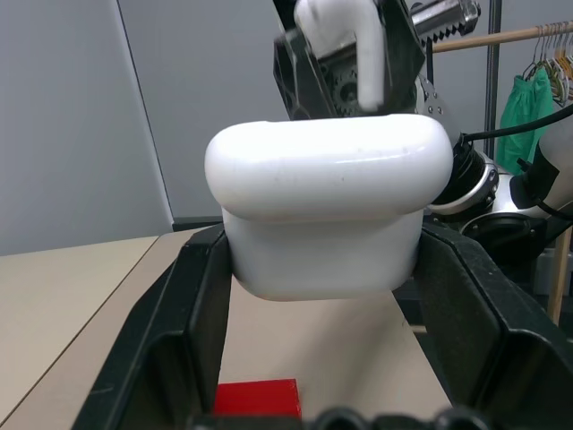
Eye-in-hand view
Measured from the camera, the point at (200, 250) is 3 inches away.
From the lens, the point at (454, 293) is about 3 inches away.
Measured from the camera, the point at (391, 129) is 3 inches away.
